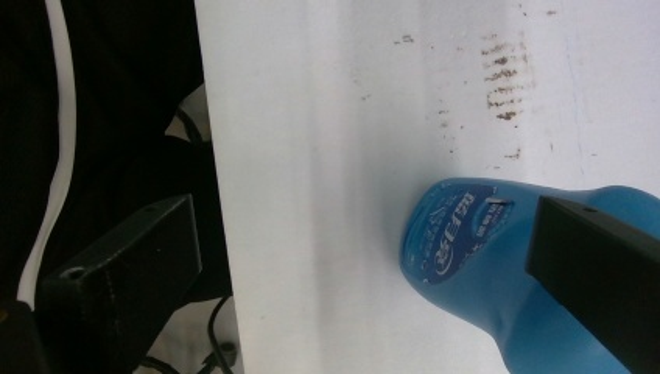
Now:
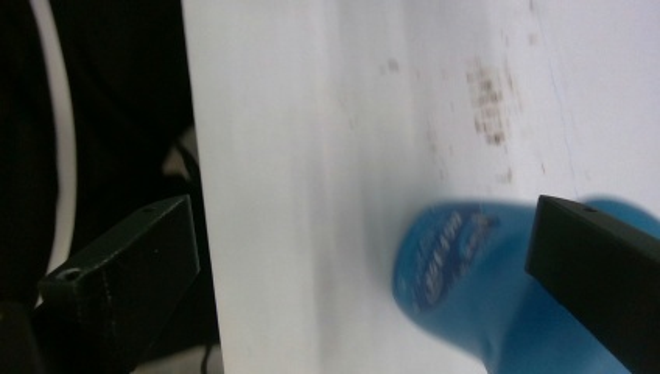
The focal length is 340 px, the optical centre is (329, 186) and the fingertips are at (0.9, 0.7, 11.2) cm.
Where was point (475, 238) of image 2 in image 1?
[487, 216]
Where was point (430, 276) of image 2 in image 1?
[439, 251]
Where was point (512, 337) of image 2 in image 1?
[525, 316]
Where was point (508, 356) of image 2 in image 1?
[519, 332]
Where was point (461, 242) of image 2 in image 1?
[472, 220]
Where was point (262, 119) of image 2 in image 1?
[272, 89]
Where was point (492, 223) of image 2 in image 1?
[506, 202]
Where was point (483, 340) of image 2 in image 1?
[495, 318]
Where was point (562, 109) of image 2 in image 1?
[575, 88]
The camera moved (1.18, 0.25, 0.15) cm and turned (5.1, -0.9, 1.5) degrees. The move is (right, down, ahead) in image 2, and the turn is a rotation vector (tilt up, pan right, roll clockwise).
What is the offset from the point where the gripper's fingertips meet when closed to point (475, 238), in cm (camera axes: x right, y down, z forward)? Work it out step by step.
In image 1: (487, 216)
Lens distortion: small
Corrected for the turn = (487, 216) rotated by (-5.1, 0.9, -1.5) degrees = (497, 243)
Disparity in x = 497 - 475 = 22 px
Pixels from centre = 497 - 329 = 168 px
Depth = (focal length * move right - pixels from centre * move ahead) / disparity = (340 * 1.18 - 168 * 0.15) / 22 = (401.2 - 25.2) / 22 = 376 / 22 = 17.1 cm
Right of the camera = (x - centre x) * depth / focal length = (475 - 329) * 17.1 / 340 = 7.3 cm
Down from the camera = (y - centre y) * depth / focal length = (238 - 186) * 17.1 / 340 = 2.6 cm
Offset = (right, down, depth) - fingertips = (7.3, 2.6, 17.1) - (0.9, 0.7, 11.2) = (6.4, 1.9, 5.9) cm
Would the fingertips close on that exact spot? no
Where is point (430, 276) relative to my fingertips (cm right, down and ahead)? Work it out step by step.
In image 1: (439, 251)
Lens distortion: small
Corrected for the turn = (439, 251) rotated by (-5.1, 0.9, -1.5) degrees = (449, 280)
Disparity in x = 449 - 430 = 19 px
Pixels from centre = 449 - 329 = 120 px
Depth = (focal length * move right - pixels from centre * move ahead) / disparity = (340 * 1.18 - 120 * 0.15) / 19 = (401.2 - 18) / 19 = 383.2 / 19 = 20.2 cm
Right of the camera = (x - centre x) * depth / focal length = (430 - 329) * 20.2 / 340 = 6.0 cm
Down from the camera = (y - centre y) * depth / focal length = (276 - 186) * 20.2 / 340 = 5.3 cm
Offset = (right, down, depth) - fingertips = (6.0, 5.3, 20.2) - (0.9, 0.7, 11.2) = (5.1, 4.6, 9.0) cm
Would the fingertips close on that exact spot? no
